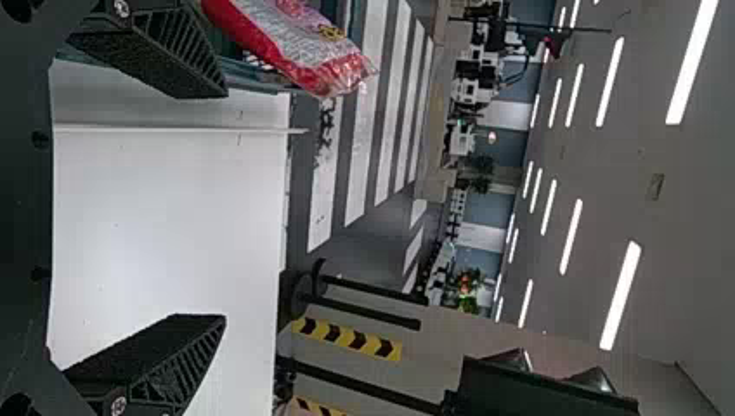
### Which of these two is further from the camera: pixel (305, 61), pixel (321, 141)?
pixel (321, 141)

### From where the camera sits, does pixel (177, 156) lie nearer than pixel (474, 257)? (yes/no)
yes

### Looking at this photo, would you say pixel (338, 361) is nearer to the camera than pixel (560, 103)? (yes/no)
yes

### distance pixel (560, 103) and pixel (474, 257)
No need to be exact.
~759 cm

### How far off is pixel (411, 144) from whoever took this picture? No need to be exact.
~577 cm

